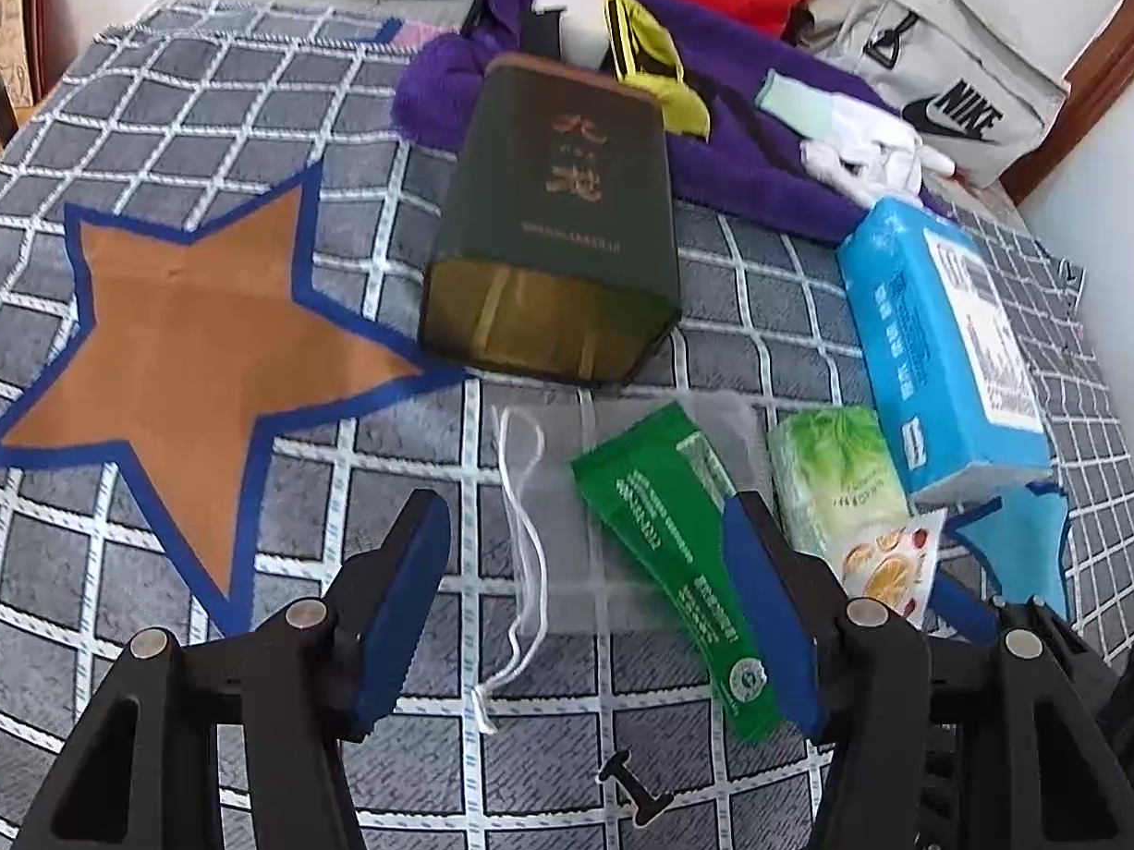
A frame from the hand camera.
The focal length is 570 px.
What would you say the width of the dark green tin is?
It's about 7.5 cm across.
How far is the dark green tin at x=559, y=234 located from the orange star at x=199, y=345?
Looks like 13.7 cm.
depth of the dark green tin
Somewhere near 17.0 cm.
